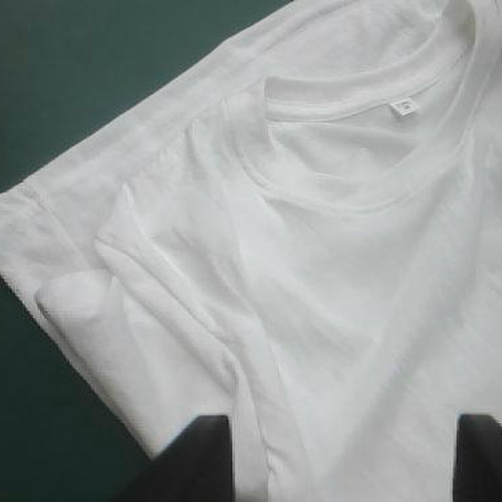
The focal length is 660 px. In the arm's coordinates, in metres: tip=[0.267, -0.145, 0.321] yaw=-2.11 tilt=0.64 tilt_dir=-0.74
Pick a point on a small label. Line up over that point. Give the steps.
Small label: pixel (401, 110)
Going straight down, the gripper lands at: (287, 466)
Gap right in the image ≈ 0.074 m
Gap up in the image ≈ 0.213 m
Image right, in the arm's axes = (cos(yaw), sin(yaw)) = (cos(-2.11), sin(-2.11)) = (-0.513, -0.858)
Image up, in the arm's axes = (-sin(yaw), cos(yaw)) = (0.858, -0.513)
Move = gap right · image right + gap up · image up = 0.074 · (-0.513, -0.858) + 0.213 · (0.858, -0.513) = (0.145, -0.173) m
Target = tip + move = (0.267, -0.145) + (0.145, -0.173) = (0.412, -0.318) m
Distance to move = √(0.145² + (-0.173)²) = 0.226 m
Lined up before moving (within 0.02 m)? 0.226 ≥ 0.02, so no
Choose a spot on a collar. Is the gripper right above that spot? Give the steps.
Collar: pixel (362, 203)
Going straight down, the gripper lands at: (287, 466)
Gap right in the image ≈ 0.048 m
Gap up in the image ≈ 0.150 m
Image right, in the arm's axes = (cos(yaw), sin(yaw)) = (cos(-2.11), sin(-2.11)) = (-0.513, -0.858)
Image up, in the arm's axes = (-sin(yaw), cos(yaw)) = (0.858, -0.513)
Move = gap right · image right + gap up · image up = 0.048 · (-0.513, -0.858) + 0.150 · (0.858, -0.513) = (0.104, -0.118) m
Target = tip + move = (0.267, -0.145) + (0.104, -0.118) = (0.371, -0.263) m
Distance to move = √(0.104² + (-0.118)²) = 0.157 m
Lined up (within 0.02 m)? 0.157 ≥ 0.02, so no
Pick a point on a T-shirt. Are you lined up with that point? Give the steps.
T-shirt: pixel (482, 267)
Going straight down, the gripper lands at: (287, 466)
Gap right in the image ≈ 0.120 m
Gap up in the image ≈ 0.111 m
Image right, in the arm's axes = (cos(yaw), sin(yaw)) = (cos(-2.11), sin(-2.11)) = (-0.513, -0.858)
Image up, in the arm's axes = (-sin(yaw), cos(yaw)) = (0.858, -0.513)
Move = gap right · image right + gap up · image up = 0.120 · (-0.513, -0.858) + 0.111 · (0.858, -0.513) = (0.034, -0.160) m
Target = tip + move = (0.267, -0.145) + (0.034, -0.160) = (0.301, -0.305) m
Distance to move = √(0.034² + (-0.160)²) = 0.164 m
Lined up (within 0.02 m)? 0.164 ≥ 0.02, so no
